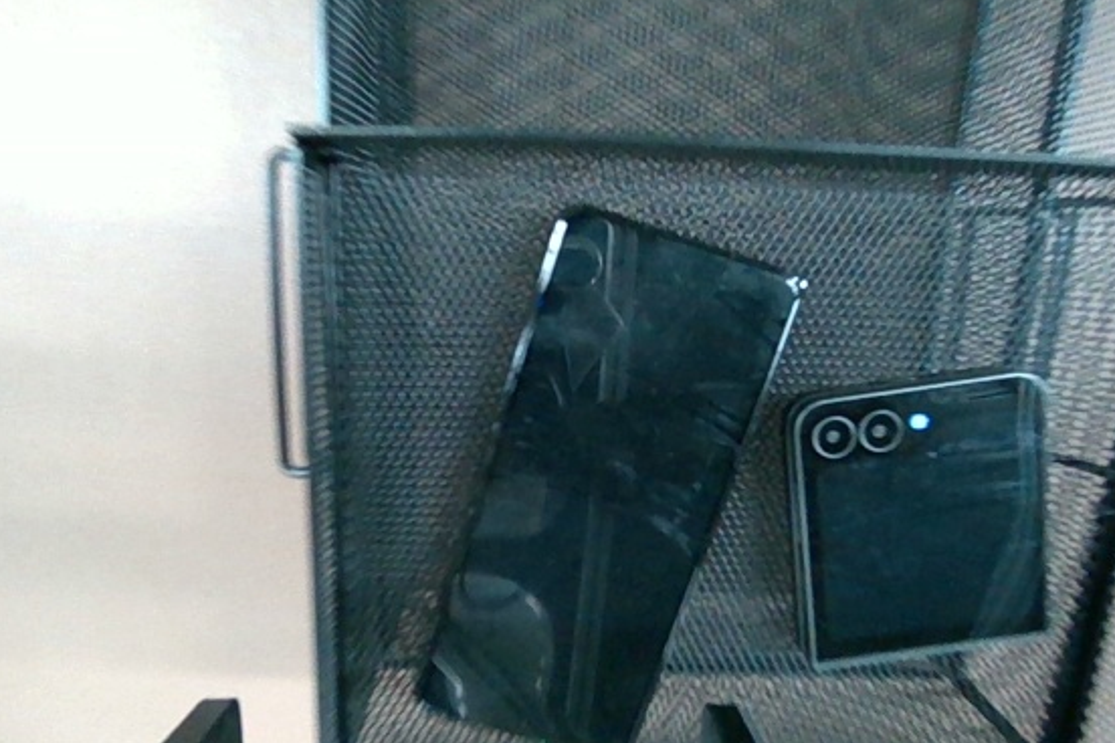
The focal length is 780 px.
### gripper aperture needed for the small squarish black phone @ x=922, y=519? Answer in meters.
0.072

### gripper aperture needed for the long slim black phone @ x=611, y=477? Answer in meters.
0.066

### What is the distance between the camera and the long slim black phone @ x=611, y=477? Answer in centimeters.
22.0

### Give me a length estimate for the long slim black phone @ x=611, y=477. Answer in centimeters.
15.3

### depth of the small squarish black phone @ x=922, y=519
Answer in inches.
8.8

